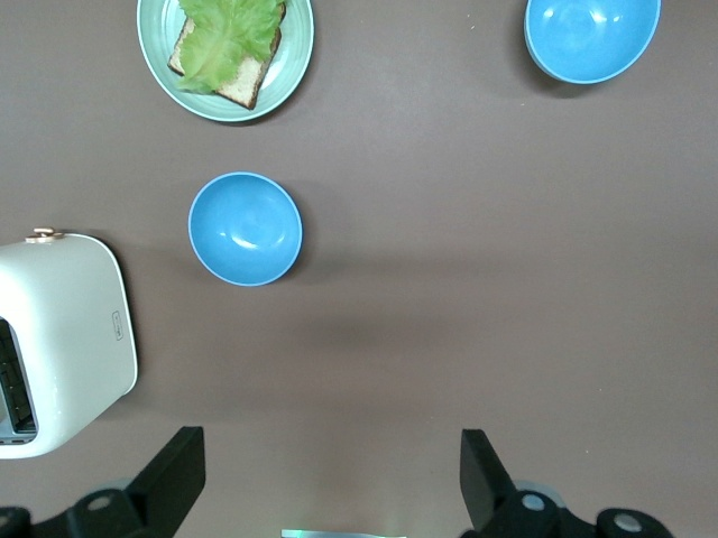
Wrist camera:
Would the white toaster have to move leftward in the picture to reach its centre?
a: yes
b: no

b

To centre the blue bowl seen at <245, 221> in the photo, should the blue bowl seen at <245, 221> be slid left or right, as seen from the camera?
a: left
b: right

b

